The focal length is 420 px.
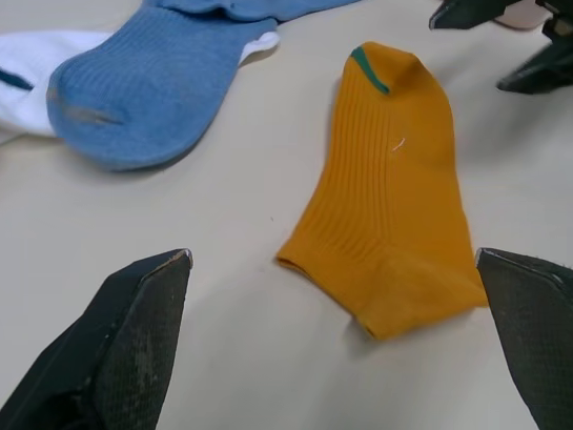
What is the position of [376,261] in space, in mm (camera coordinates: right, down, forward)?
(41, 21, 188)

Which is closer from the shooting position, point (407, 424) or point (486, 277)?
point (486, 277)

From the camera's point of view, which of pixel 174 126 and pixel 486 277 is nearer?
pixel 486 277

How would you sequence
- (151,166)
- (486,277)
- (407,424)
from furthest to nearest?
(151,166)
(407,424)
(486,277)

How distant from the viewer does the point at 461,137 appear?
0.26m

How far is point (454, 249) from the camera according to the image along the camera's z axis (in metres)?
0.20

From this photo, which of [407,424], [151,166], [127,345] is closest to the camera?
[127,345]

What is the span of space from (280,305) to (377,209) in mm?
71

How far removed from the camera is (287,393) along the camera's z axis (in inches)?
6.06

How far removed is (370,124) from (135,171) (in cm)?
13.7

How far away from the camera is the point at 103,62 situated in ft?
0.79

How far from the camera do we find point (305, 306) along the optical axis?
178 mm

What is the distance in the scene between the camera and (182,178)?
21.8 centimetres

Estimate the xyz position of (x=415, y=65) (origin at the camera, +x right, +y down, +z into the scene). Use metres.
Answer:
(0.084, -0.097, 0.268)

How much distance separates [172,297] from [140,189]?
0.13 metres

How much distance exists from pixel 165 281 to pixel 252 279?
10.1cm

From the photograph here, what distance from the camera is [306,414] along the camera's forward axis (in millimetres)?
150

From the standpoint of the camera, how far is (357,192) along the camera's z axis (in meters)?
0.22

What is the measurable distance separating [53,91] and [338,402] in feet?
0.64

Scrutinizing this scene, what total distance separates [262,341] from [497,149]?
19.4 centimetres

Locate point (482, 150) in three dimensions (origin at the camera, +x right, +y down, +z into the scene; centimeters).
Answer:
(12.3, -4.0, 25.6)

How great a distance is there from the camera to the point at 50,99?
0.20 metres

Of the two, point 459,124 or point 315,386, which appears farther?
point 459,124
